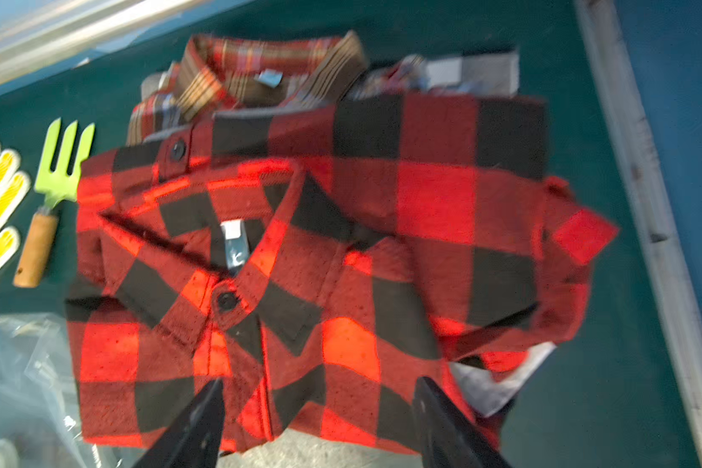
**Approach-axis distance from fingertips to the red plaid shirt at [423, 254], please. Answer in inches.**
3.2

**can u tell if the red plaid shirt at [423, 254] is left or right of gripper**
right

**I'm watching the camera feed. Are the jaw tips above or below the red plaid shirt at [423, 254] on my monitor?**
below

